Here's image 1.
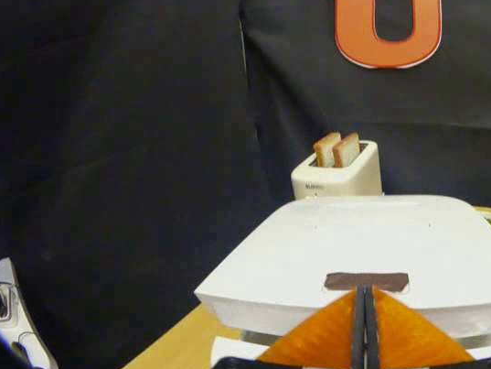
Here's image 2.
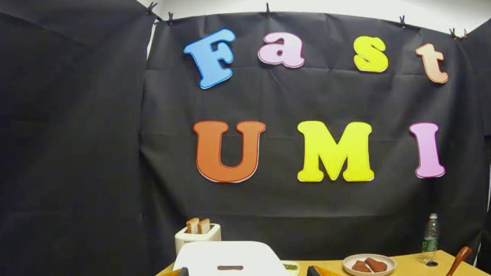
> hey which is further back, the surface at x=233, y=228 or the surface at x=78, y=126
the surface at x=233, y=228
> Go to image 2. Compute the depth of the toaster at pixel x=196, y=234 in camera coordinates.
0.754 meters
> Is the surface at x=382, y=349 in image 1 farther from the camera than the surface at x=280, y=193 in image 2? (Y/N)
N
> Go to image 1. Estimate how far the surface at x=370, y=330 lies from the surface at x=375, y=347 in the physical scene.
0.013 meters
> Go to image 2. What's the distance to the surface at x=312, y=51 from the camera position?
1.136 meters
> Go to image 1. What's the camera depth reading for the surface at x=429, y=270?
0.157 meters
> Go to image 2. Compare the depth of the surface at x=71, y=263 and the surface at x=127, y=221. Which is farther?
the surface at x=127, y=221
